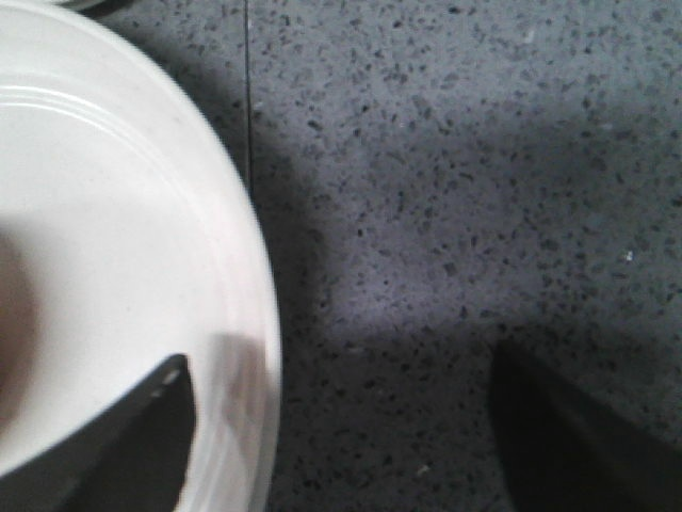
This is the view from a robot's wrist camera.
The z-distance from the camera to point [273, 200] is 6 inches.
The straight-line distance between point [54, 405] and point [273, 200] is 3 inches.
From the lens, point [282, 245] is about 6 inches away.
Point [526, 472] appears at a camera distance of 4 inches.
